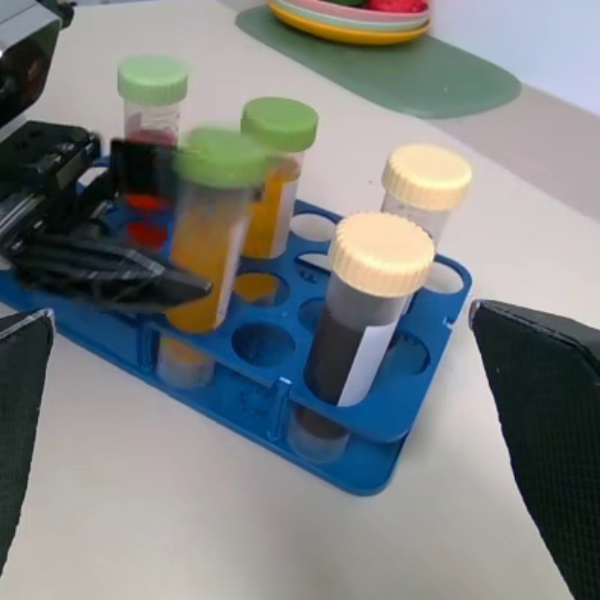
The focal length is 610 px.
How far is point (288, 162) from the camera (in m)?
0.274
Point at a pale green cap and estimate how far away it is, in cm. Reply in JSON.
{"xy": [150, 79], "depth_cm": 28.5}
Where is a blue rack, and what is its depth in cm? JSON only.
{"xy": [262, 343], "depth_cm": 27.3}
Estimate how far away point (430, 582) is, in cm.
23.3
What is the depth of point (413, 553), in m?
0.243
